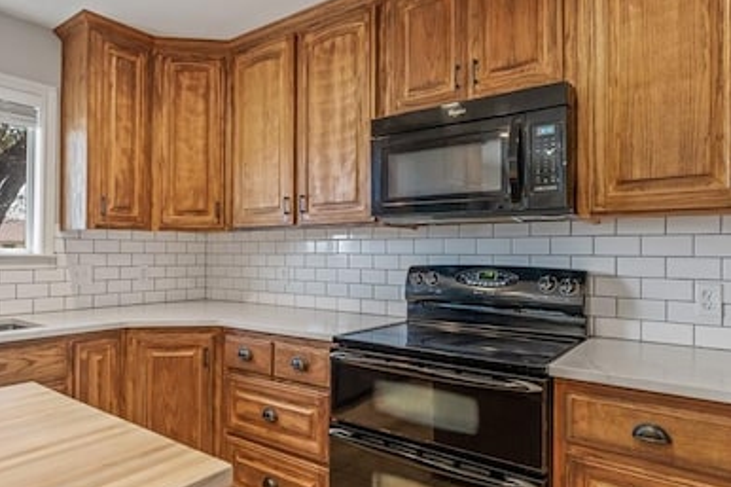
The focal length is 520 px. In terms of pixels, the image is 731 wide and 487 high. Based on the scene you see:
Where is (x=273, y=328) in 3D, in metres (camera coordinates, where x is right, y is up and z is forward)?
(-0.41, -0.38, 2.28)

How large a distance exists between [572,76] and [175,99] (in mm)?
2055

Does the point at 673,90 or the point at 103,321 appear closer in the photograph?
the point at 673,90

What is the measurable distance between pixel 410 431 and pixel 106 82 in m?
2.27

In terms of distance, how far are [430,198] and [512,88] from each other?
19.6 inches

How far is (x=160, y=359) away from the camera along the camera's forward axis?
96.4 inches

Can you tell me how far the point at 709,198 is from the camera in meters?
1.68

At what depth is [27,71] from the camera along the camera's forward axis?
2.60m

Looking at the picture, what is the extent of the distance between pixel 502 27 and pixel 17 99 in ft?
7.74

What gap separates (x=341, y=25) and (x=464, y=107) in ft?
2.80

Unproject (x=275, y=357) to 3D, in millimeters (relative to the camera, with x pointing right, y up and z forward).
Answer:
(-409, -511, 2293)

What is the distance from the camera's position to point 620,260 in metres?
2.08

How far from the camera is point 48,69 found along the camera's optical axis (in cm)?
268

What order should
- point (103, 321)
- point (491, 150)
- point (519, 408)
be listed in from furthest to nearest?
point (103, 321), point (491, 150), point (519, 408)

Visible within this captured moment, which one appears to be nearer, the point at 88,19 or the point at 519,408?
the point at 519,408

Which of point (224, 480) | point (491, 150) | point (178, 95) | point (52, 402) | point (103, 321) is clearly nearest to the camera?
point (224, 480)

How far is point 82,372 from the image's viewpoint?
7.35 ft

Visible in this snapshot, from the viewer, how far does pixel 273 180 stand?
107 inches

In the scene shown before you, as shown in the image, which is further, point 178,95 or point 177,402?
point 178,95

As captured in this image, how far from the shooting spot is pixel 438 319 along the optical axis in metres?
2.35

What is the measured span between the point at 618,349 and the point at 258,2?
2.16 metres

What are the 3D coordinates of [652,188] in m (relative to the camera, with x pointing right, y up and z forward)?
(0.92, 0.17, 1.77)

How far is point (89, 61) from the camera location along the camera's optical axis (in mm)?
2596
